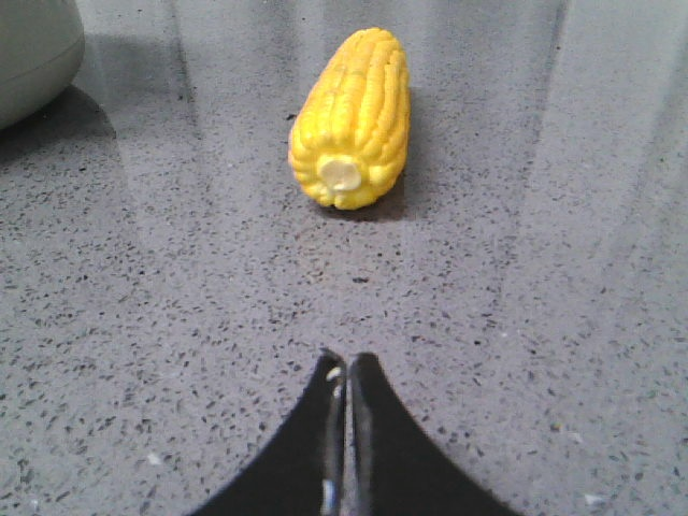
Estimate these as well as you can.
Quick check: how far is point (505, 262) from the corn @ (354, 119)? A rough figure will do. 8 cm.
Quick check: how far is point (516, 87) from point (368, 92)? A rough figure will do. 17 cm.
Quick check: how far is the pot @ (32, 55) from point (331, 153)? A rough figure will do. 19 cm.
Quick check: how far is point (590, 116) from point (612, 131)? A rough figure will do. 2 cm.
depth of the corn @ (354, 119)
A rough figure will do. 22 cm.
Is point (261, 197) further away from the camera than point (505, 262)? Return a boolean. True
